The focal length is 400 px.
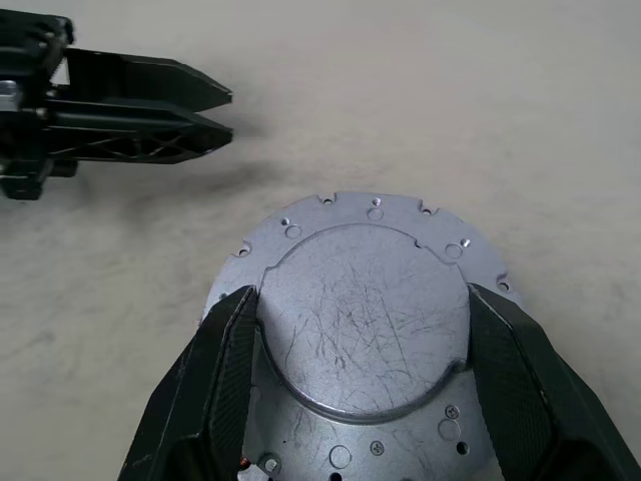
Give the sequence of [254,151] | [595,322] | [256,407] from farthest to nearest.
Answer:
[254,151], [595,322], [256,407]

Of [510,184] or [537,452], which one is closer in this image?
[537,452]

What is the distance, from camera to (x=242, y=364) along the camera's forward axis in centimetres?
8.4

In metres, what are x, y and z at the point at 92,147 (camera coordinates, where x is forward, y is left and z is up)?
(0.155, 0.089, 0.037)

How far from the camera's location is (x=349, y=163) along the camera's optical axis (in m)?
0.20

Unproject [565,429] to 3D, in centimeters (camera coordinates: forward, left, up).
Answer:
(6.1, -3.9, -2.9)

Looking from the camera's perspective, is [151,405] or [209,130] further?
[209,130]

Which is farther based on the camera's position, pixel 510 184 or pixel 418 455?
pixel 510 184

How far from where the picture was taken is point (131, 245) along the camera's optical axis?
18.3 centimetres

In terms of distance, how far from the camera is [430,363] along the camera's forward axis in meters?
0.09

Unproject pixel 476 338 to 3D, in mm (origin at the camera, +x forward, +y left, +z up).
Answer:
(92, -37, -23)

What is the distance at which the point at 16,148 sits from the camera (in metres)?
0.15

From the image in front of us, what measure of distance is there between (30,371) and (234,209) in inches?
4.13

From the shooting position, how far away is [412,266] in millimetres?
105

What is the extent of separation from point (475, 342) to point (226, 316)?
57mm

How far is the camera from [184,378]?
0.07 meters

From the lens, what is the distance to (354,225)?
0.11 m

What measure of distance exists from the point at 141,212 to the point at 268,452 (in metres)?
0.14

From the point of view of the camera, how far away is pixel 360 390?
0.289 ft

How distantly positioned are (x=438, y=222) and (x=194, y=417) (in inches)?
3.20

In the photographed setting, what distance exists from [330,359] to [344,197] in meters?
0.05

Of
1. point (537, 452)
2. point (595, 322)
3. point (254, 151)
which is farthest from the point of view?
point (254, 151)
